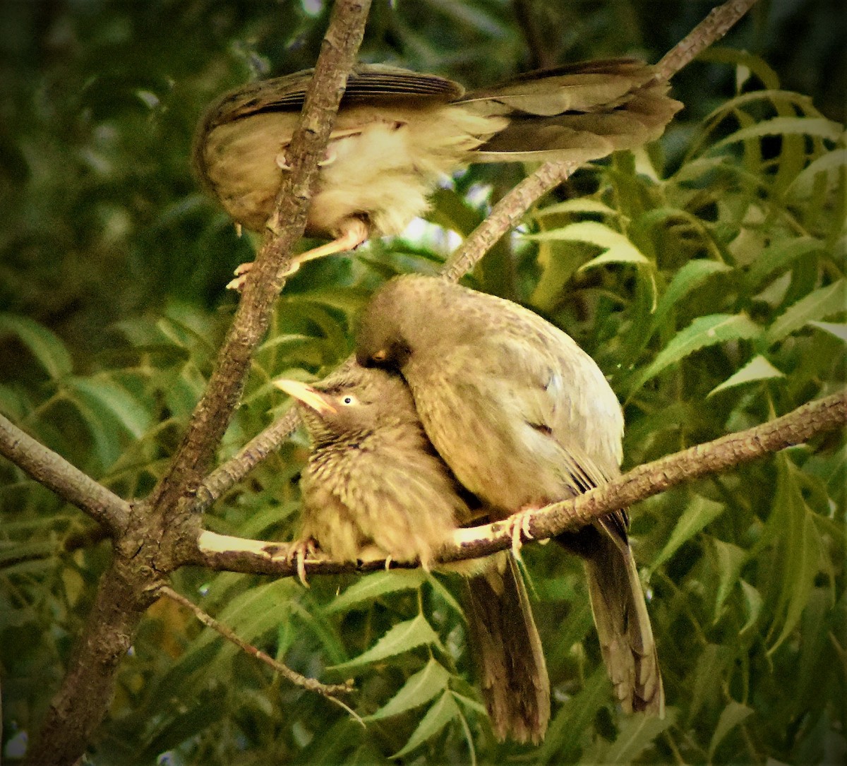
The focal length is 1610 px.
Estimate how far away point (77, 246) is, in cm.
90.2
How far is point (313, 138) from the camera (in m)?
0.664
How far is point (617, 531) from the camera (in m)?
0.673
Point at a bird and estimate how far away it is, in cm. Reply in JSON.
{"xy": [416, 140], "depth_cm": 75.4}
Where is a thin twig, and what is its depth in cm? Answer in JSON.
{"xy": [260, 653], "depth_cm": 67.2}
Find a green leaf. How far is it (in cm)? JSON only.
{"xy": [793, 551], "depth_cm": 74.5}
